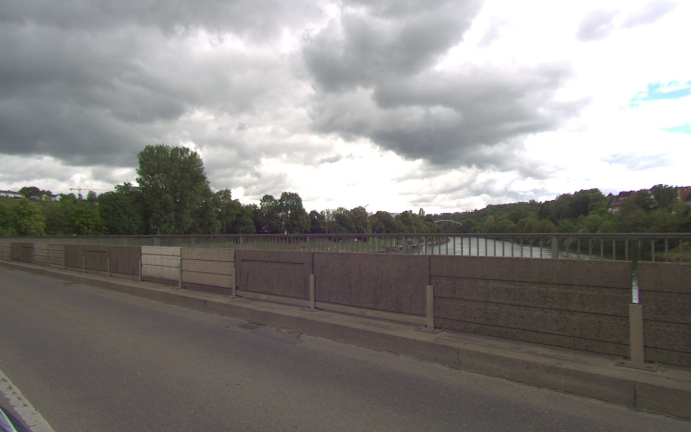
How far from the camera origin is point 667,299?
3693 millimetres

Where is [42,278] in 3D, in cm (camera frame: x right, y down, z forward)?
(-1024, 207, 1411)

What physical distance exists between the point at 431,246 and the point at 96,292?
28.6 feet

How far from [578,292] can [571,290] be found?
6 cm

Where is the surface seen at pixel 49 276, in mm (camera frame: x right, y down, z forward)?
(-10178, 2033, 14362)

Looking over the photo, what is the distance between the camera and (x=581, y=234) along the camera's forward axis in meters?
5.46

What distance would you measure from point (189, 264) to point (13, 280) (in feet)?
29.7

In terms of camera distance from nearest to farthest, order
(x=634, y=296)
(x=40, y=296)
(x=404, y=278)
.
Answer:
1. (x=634, y=296)
2. (x=404, y=278)
3. (x=40, y=296)

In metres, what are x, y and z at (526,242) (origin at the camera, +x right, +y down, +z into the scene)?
(2.58, 0.36, 5.97)

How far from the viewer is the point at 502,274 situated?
4.57 metres

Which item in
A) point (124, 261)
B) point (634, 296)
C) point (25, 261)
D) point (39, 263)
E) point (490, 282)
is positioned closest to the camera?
point (634, 296)

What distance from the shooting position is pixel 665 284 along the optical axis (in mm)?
3675

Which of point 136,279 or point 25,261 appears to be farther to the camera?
point 25,261

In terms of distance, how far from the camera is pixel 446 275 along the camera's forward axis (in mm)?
4990

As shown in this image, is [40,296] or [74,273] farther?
[74,273]

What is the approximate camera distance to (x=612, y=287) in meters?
3.91

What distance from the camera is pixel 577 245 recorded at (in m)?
5.59

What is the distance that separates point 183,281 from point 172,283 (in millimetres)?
492

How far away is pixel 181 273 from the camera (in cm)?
930

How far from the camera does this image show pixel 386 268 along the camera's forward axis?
5.58 metres

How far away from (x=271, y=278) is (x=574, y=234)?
466cm

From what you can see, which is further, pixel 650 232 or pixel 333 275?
pixel 333 275

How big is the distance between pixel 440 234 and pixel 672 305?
3.46m
